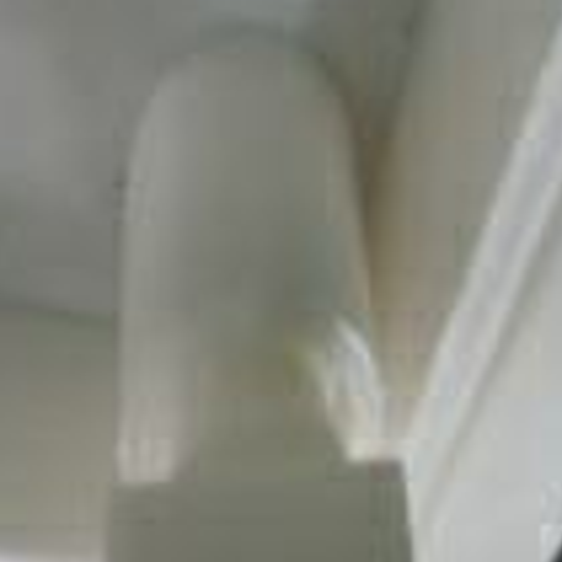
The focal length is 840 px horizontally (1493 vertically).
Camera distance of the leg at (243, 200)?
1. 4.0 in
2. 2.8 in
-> 1
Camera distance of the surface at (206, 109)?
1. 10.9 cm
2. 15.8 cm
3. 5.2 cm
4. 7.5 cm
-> 1
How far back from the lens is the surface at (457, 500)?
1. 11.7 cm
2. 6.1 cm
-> 1
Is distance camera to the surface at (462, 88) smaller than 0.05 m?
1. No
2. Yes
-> 1
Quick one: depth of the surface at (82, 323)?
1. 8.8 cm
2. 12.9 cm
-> 2
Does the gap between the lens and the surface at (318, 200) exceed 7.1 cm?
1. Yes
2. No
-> 1
